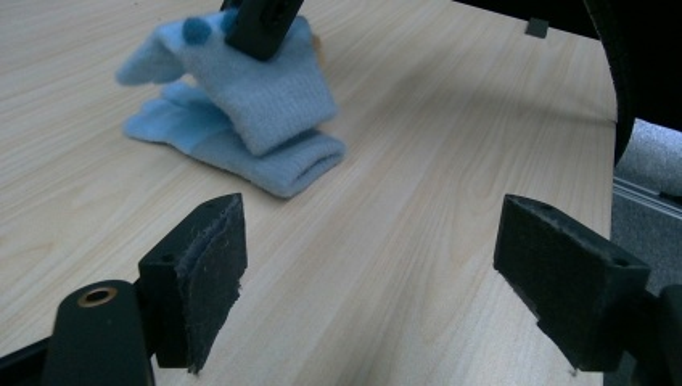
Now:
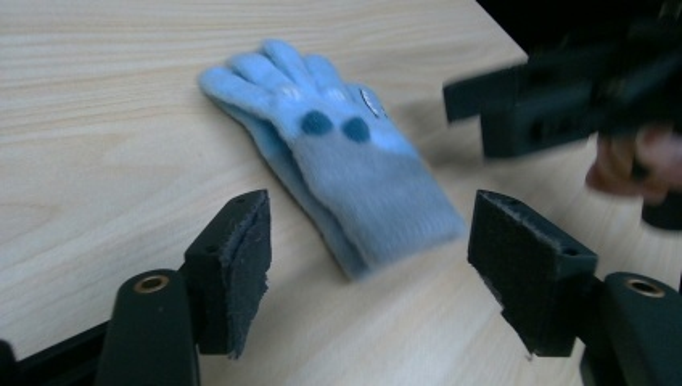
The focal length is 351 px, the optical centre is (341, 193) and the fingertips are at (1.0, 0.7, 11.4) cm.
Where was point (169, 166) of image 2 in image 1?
[121, 191]
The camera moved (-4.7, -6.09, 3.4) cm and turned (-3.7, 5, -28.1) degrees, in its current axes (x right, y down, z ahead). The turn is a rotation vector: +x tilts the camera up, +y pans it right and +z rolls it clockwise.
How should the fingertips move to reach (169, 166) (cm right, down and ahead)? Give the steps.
In image 1: (121, 191)
Lens distortion: small
Corrected for the turn = (121, 191) rotated by (3.7, -5, 28.1) degrees = (109, 50)
Shift in y = 50 − 166 = -116 px
Pixels from centre = 50 − 193 = -143 px
Depth = (focal length × move down − pixels from centre × move ahead) / shift = (351 × (-6.09) − (-143) × 3.4) / (-116) = (-2137.59 − (-486.2)) / (-116) = -1651.39 / (-116) = 14.2 cm
Right of the camera = (x − centre x) × depth / focal length = (169 − 341) × 14.2 / 351 = -7.0 cm
Down from the camera = (y − centre y) × depth / focal length = (166 − 193) × 14.2 / 351 = -1.1 cm
From the fingertips = (right, down, depth) − fingertips = (-7.0, -1.1, 14.2) − (1.0, 0.7, 11.4) = (-8.0, -1.8, 2.8) cm
Between the fingers? no
